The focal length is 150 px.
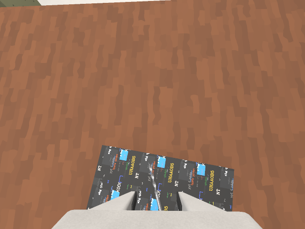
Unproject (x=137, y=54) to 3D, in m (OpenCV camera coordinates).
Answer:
(-0.026, -0.105, 0.269)

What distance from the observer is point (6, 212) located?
218 mm

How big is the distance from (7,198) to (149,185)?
21.2 centimetres

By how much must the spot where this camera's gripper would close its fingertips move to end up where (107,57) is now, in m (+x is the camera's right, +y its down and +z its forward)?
(-0.083, -0.169, 0.146)

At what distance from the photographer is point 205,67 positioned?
0.840ft

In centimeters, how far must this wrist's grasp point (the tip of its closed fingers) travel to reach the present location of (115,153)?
9.8

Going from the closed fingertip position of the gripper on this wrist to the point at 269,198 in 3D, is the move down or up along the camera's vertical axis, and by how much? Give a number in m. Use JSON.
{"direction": "down", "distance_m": 0.044}

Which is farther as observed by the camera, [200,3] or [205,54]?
[200,3]

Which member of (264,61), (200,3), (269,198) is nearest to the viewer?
(269,198)

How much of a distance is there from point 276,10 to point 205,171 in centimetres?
31.3

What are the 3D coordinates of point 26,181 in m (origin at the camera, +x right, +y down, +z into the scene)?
(-0.188, 0.100, 0.227)

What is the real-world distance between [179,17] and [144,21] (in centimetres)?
6.5

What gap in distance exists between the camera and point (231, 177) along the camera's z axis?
19.1 centimetres

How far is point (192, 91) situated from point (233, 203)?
16.9 centimetres

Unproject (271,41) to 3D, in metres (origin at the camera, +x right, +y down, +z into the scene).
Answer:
(0.204, -0.124, 0.261)

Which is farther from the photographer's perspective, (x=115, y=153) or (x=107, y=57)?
(x=107, y=57)

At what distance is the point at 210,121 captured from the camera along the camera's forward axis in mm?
233

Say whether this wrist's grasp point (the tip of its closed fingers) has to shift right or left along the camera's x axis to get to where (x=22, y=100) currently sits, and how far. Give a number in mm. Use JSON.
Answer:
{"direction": "left", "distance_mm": 226}

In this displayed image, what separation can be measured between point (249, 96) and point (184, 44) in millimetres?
138

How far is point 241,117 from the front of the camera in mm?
232

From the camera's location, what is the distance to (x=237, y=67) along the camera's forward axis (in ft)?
0.828

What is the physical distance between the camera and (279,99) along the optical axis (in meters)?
0.236

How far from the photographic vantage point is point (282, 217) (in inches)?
7.78

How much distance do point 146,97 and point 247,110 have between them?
0.515 ft

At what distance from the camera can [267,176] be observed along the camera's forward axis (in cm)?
21.0

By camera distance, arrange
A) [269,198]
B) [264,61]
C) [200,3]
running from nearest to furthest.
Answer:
1. [269,198]
2. [264,61]
3. [200,3]
